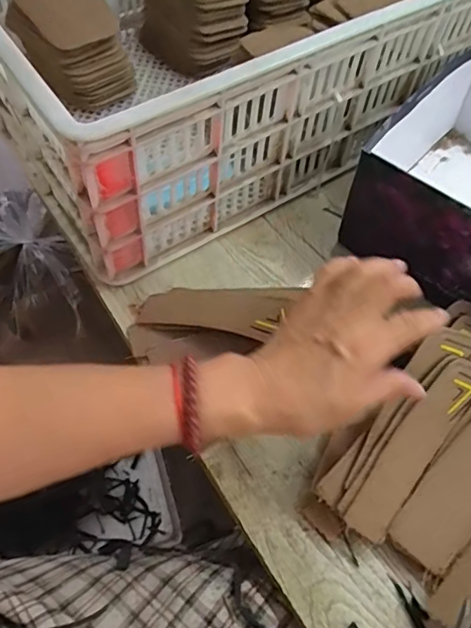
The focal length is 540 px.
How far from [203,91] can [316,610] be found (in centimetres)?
37.0

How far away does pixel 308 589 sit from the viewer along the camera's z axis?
0.383 metres

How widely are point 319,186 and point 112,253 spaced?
0.837 feet

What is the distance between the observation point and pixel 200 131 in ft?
1.397

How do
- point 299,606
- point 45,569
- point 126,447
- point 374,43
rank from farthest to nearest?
point 374,43
point 45,569
point 299,606
point 126,447

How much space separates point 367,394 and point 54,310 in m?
0.666

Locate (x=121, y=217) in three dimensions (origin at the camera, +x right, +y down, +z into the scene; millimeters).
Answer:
(-98, -83, 452)

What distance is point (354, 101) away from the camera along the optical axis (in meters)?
0.538

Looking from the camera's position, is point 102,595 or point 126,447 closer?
point 126,447

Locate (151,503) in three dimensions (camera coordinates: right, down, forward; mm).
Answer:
(-141, 315, 916)

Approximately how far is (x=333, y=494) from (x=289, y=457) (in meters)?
0.051

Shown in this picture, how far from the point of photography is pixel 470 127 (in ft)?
2.130

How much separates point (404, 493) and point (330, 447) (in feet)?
0.199

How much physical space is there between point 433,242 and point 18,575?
0.431m

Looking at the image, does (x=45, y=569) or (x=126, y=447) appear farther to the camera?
(x=45, y=569)

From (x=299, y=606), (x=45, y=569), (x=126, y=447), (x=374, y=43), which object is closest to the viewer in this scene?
(x=126, y=447)

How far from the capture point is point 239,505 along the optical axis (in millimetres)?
411

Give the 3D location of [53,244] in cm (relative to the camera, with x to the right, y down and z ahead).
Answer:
(-31.7, -12.2, 91.7)

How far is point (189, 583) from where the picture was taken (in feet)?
1.308

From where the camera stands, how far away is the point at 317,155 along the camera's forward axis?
58.1cm

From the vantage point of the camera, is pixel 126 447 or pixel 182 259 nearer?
pixel 126 447

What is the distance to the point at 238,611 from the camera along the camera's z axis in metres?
0.387

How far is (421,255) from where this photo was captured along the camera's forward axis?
1.614ft
